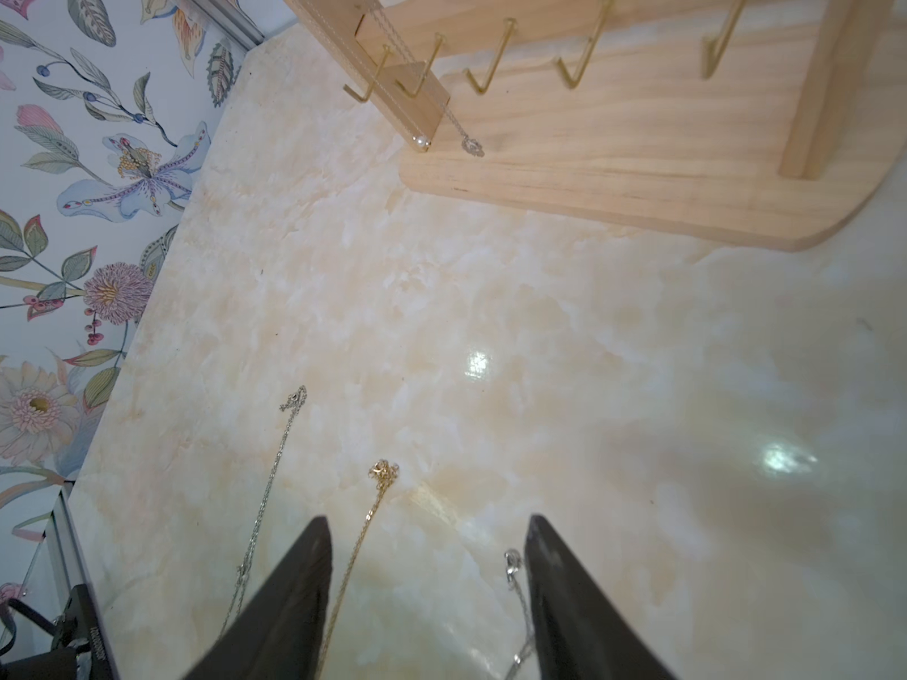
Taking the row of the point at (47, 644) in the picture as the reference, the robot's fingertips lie above it.
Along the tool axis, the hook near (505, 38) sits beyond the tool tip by 13.2 cm.
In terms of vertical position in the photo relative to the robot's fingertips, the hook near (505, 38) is further up.
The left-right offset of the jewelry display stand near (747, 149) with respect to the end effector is 13.0 cm to the right.
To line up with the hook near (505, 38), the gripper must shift right.
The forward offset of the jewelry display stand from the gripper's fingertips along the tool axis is 10.8 cm.
